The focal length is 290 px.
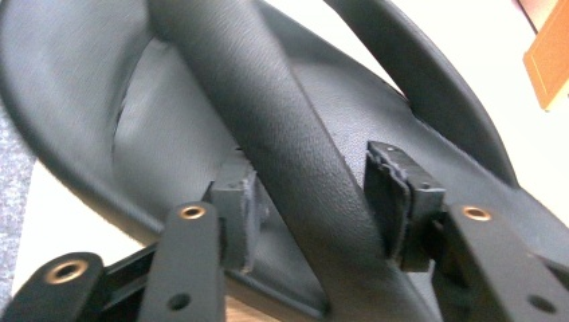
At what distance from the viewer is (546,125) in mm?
168

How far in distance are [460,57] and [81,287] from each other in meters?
0.218

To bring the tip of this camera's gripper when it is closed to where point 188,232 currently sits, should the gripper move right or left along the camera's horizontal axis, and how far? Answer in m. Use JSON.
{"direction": "left", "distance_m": 0.030}

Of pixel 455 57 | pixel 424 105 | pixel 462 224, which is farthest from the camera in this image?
pixel 455 57

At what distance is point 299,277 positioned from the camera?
9.7 cm

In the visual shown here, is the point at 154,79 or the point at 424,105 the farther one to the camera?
the point at 424,105

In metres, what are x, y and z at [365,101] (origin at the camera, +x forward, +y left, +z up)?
(0.146, -0.042, 0.030)

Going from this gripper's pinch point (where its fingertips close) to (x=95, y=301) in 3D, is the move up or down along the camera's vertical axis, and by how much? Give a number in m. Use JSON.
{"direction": "down", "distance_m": 0.018}

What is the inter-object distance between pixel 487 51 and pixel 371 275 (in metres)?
0.190

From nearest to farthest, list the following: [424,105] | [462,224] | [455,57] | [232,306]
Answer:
[462,224]
[232,306]
[424,105]
[455,57]

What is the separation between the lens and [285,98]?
0.076 meters

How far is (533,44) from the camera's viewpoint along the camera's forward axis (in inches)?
6.81

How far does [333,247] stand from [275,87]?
0.046 metres

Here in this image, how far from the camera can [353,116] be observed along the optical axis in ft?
0.465

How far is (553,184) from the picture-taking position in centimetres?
17.1

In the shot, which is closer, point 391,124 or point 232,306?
point 232,306

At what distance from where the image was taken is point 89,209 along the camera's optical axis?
10.6 cm

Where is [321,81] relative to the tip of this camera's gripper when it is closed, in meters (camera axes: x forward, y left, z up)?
(0.033, -0.009, 0.046)

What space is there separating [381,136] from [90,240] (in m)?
0.131

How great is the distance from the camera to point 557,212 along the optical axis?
165 mm

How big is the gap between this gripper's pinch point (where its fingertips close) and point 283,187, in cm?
3.4

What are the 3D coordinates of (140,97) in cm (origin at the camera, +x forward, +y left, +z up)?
(10.9, 5.4, 2.4)

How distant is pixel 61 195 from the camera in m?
0.108

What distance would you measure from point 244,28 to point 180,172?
57 mm

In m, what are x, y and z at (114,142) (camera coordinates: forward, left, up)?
(0.103, 0.060, 0.006)

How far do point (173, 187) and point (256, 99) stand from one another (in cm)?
5.0
